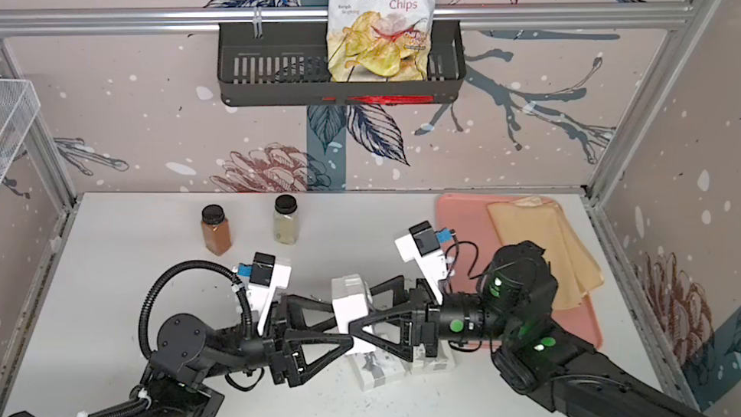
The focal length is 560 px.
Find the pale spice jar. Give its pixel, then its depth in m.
(285, 218), 1.087 m
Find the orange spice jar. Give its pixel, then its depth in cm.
(218, 234), 109.5 cm
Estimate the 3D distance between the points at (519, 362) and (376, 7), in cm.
57.1
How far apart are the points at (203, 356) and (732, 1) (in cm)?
97.7
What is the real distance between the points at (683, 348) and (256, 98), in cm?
88.0
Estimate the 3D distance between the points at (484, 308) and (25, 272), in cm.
93.0
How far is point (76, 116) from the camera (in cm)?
112.2
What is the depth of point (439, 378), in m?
0.94
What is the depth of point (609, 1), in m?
0.95
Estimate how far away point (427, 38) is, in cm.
88.8
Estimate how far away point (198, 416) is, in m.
0.66
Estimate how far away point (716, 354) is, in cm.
92.0
